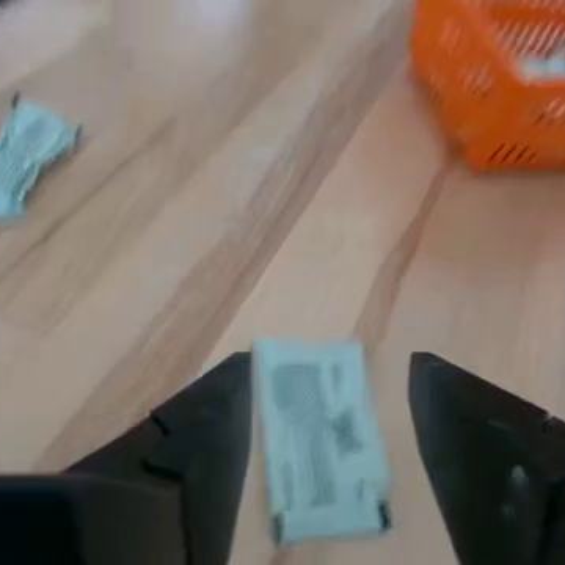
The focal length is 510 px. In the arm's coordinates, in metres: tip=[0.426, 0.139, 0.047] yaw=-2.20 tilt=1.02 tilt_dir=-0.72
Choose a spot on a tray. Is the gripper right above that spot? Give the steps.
Tray: pixel (562, 109)
Where the gripper would land: (290, 453)
Offset right in the picture ≈ 0.103 m
Offset up in the picture ≈ 0.128 m
Picture right, in the arm's axes = (cos(yaw), sin(yaw)) = (cos(-2.20), sin(-2.20)) = (-0.589, -0.808)
Picture up, in the arm's axes = (-sin(yaw), cos(yaw)) = (0.808, -0.589)
Move = offset right * picture right + offset up * picture up = 0.103 * (-0.589, -0.808) + 0.128 * (0.808, -0.589) = (0.043, -0.159) m
New position = tip + move = (0.426, 0.139) + (0.043, -0.159) = (0.469, -0.020) m
Distance to move = sqrt(0.043^2 + (-0.159)^2) = 0.165 m
Lined up (within 0.02 m)? 0.165 >= 0.02, so no
